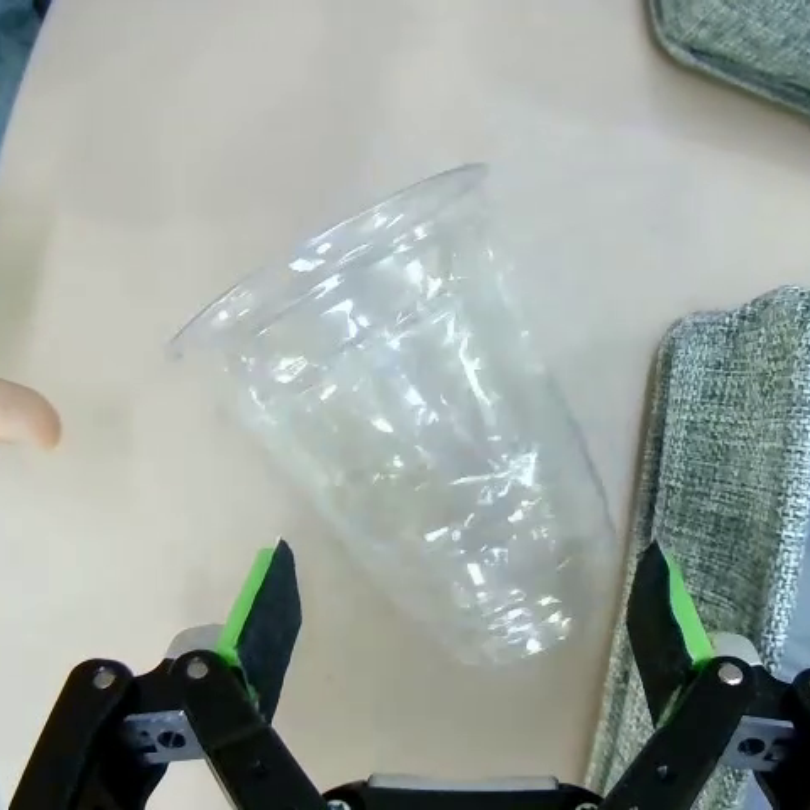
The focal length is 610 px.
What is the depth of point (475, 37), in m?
0.189
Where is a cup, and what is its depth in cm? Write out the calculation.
Position in the image: (395, 475)
Endpoints: (316, 237), (537, 654)
Apparent size = sqrt((537 - 316)^2 + (654 - 237)^2) = 472 px
Actual size: about 15.7 cm
Distance from the camera = focal length * actual size / apparent size = 610 * 15.7 / 472 = 20.3 cm
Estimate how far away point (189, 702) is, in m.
0.087
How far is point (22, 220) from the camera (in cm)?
18.9
